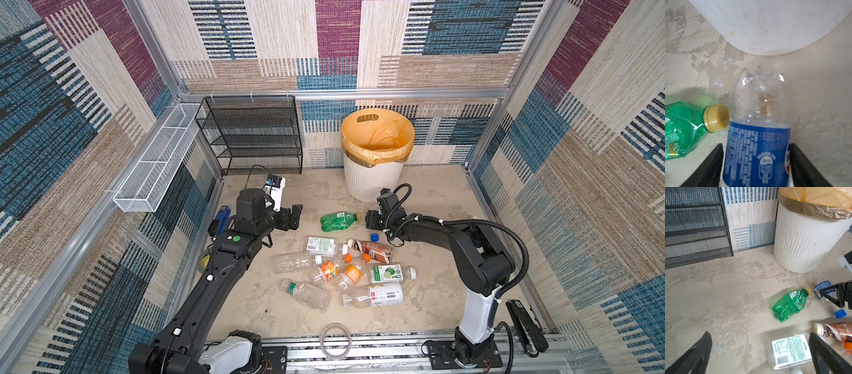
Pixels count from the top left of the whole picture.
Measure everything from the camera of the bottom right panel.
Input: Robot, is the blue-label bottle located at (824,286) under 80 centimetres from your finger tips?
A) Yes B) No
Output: A)
